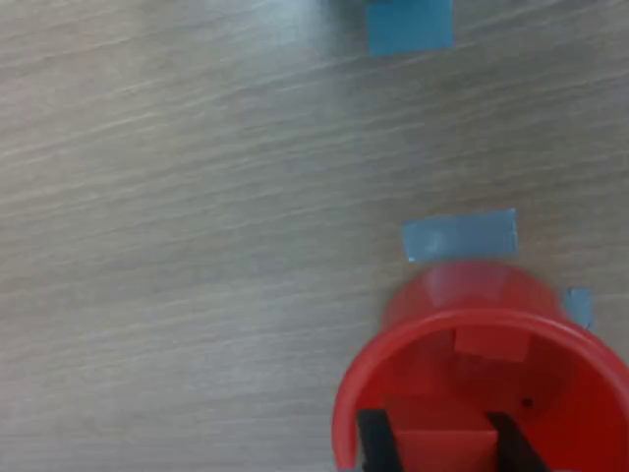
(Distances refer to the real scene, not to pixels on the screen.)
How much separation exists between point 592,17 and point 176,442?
25.9 cm

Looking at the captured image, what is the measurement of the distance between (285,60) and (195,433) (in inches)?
7.16

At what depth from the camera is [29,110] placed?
10.48 inches

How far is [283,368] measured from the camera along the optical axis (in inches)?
10.88

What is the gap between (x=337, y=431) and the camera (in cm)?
19.2

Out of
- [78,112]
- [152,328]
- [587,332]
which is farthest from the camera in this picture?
[152,328]

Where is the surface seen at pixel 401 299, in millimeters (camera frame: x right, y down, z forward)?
(34, 24, 231)

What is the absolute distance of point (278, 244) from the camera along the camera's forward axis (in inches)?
10.23

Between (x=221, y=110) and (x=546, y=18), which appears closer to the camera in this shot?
(x=546, y=18)

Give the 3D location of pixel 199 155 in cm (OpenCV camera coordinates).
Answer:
(-4.9, -3.5, 25.6)

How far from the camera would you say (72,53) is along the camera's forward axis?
255 mm

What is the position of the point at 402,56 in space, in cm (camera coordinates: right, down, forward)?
(3.4, -6.9, 22.9)

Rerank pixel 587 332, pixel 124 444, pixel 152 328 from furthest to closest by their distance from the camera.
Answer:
pixel 124 444
pixel 152 328
pixel 587 332

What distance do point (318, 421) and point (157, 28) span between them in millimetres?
186

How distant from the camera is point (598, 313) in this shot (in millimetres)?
240

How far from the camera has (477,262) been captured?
0.243 metres

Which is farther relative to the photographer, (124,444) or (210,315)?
(124,444)

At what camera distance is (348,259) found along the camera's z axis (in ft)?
0.837

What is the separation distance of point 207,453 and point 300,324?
8.7cm

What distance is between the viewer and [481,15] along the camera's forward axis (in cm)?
21.9

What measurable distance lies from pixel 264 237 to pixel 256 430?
0.317 feet

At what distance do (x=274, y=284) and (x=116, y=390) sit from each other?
0.102 meters

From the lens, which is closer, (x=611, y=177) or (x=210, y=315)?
(x=611, y=177)
